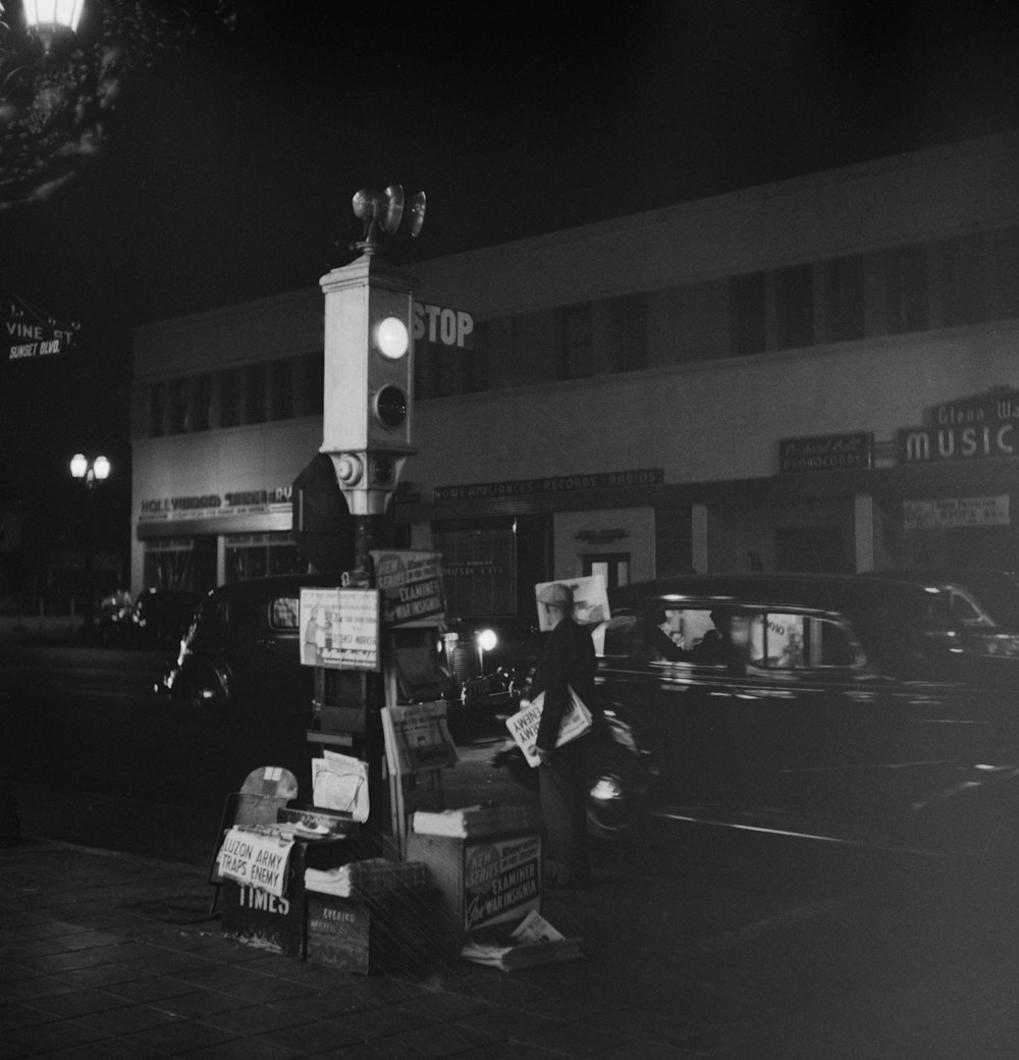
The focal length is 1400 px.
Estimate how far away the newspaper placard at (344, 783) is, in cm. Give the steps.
Endpoints: (353, 757), (353, 820)
Real size: about 31.8 cm
Size in the image = 820 - 757 = 63 px
Depth = focal length * real size / size in the image = 1400 * 31.8 / 63 = 706.7 cm
